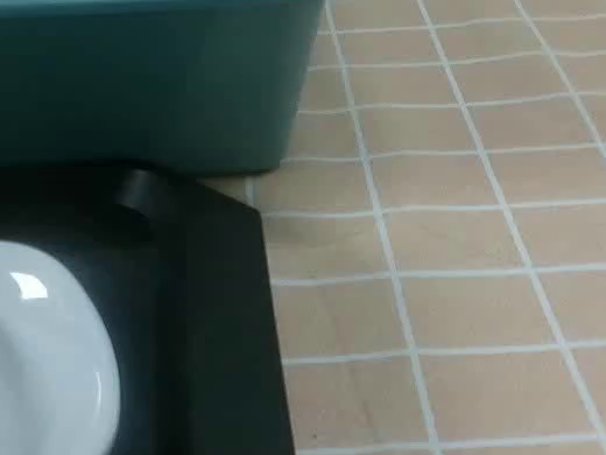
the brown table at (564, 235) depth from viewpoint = 380 millimetres
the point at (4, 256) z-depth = 333 millimetres
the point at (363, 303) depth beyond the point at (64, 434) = 61 millimetres
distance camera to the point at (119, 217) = 380 millimetres
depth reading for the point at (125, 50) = 358 millimetres
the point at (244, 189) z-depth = 407 millimetres
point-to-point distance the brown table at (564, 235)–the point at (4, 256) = 194 millimetres
